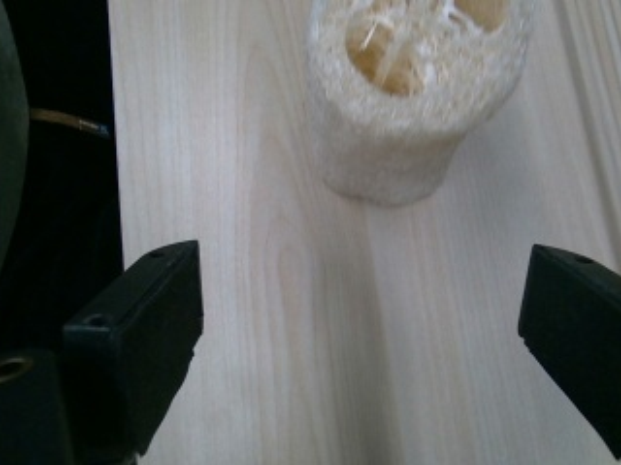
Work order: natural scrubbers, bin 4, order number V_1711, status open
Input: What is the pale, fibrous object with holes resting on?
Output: It is resting on a light wood-grain surface.
Input: What distance is the surface at x=493, y=241 from the camera at? Round it. Tell me briefly.
Output: About 7 in.
Input: From the surface at x=255, y=322, how far is the loofah located at x=414, y=95? Round it. Answer in a sentence.
Output: That's roughly 4 in.
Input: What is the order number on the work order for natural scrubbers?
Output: The order number is V_1711.
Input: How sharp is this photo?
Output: The photo is somewhat soft and grainy, without crisp fine detail.
Input: What depth does the camera see the surface at x=255, y=322 at? Round it. Tell me briefly.
Output: Close to 7 in.
Input: Report the depth difference of the surface at x=394, y=310 with respect to the loofah located at x=414, y=95. Round it. Tell me briefly.
Output: By about 3 in.
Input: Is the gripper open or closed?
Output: It is open.
